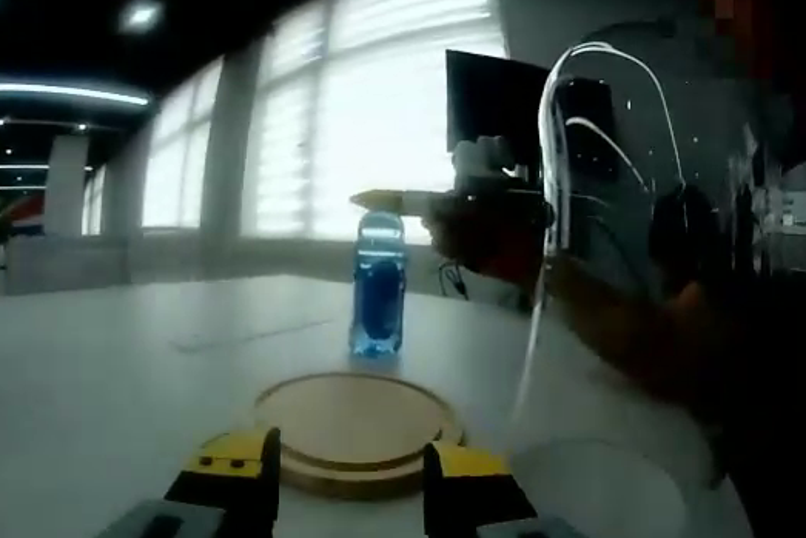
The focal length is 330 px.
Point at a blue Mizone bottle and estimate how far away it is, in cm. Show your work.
Pixel: (381, 256)
Endpoints: (374, 354), (383, 213)
Span in pixels = sqrt((383 - 374)**2 + (354 - 213)**2) = 141 px
True span ~ 17.8 cm
Distance = focal length * true span / span in pixels = 330 * 17.8 / 141 = 41.7 cm
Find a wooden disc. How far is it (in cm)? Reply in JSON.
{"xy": [358, 430], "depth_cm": 21.5}
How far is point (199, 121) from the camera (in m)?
2.517
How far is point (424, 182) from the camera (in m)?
1.415
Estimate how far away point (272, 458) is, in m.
0.101
